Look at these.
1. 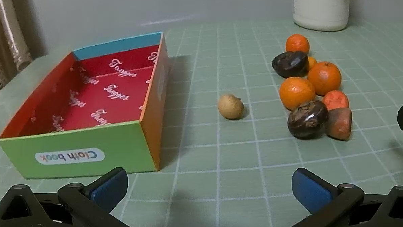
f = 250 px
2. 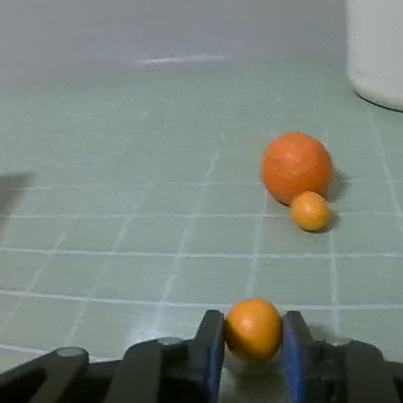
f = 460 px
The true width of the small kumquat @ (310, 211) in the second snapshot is 22 millimeters.
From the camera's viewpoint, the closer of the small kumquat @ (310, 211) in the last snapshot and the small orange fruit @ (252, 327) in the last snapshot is the small orange fruit.
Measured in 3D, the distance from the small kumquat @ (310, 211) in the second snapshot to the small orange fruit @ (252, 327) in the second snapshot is 104 millimeters.
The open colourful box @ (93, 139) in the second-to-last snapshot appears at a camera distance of 197 millimeters.
